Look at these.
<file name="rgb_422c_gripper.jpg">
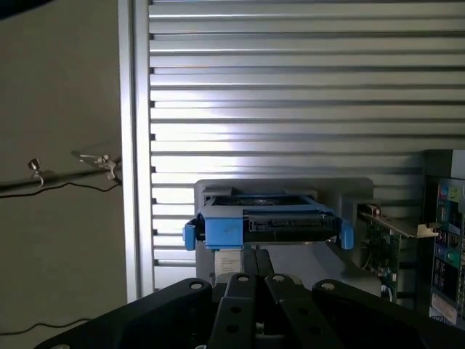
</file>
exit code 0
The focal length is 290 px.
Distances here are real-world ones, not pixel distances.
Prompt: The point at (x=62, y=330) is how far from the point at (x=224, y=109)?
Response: 1497 mm.

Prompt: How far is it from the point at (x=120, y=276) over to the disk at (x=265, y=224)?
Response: 1274 mm.

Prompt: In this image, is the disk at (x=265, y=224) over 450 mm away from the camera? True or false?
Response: False.

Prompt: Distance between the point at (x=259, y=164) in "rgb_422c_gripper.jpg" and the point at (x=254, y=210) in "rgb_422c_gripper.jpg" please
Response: 134 mm.

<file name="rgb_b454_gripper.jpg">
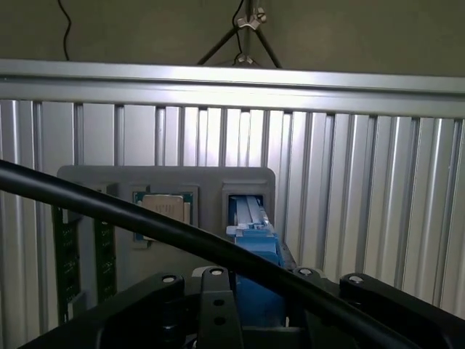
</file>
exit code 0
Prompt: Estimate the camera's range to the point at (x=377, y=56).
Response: 1111 mm.

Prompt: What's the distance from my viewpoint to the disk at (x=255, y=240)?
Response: 120 mm.

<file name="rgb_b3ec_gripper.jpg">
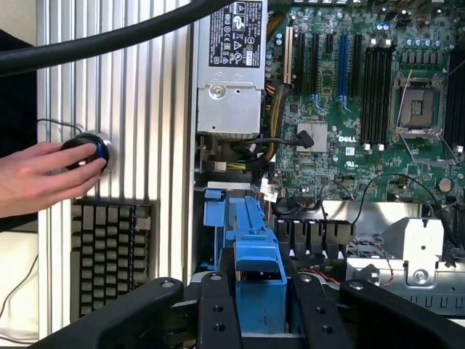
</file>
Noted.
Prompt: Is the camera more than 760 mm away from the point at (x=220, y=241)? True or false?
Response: False.

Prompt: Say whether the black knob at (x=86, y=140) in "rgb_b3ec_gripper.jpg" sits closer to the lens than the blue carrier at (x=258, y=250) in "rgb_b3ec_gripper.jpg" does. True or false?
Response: False.

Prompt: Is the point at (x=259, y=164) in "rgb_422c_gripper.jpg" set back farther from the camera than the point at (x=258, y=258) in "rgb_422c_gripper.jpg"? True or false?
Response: True.

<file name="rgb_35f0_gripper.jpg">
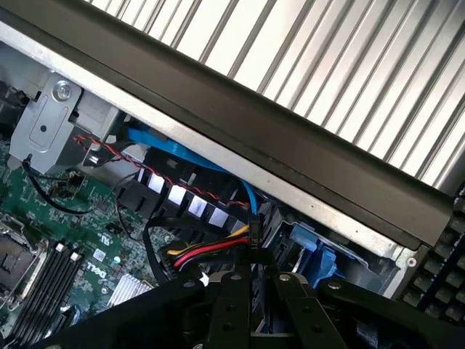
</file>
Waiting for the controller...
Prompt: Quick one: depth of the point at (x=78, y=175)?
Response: 339 mm.

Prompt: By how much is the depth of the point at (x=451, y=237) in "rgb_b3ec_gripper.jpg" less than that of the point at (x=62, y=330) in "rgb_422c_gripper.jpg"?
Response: 897 mm.

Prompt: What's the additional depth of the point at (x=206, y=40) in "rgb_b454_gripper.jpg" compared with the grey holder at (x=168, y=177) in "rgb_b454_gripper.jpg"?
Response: 822 mm.

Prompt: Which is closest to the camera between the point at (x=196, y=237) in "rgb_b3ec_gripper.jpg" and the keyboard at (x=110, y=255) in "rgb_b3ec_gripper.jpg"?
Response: The point at (x=196, y=237) in "rgb_b3ec_gripper.jpg".

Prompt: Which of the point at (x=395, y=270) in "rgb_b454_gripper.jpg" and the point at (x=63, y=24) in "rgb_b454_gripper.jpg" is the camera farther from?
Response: The point at (x=63, y=24) in "rgb_b454_gripper.jpg".

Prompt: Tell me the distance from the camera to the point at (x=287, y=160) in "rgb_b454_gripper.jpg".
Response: 272 mm.

